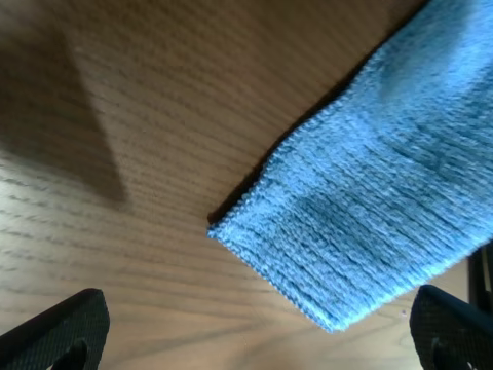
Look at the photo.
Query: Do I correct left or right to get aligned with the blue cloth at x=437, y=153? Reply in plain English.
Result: Right, judging by the image.
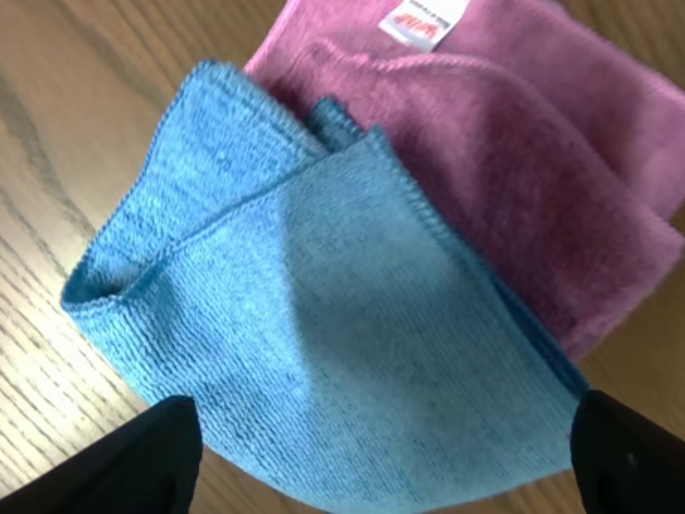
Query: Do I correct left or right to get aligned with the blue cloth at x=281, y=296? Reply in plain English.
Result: Left, judging by the image.
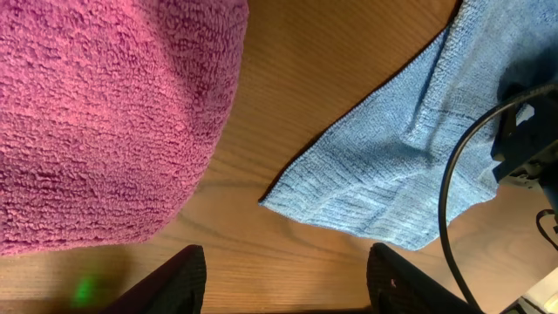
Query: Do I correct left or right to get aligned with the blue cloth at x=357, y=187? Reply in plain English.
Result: Right, judging by the image.
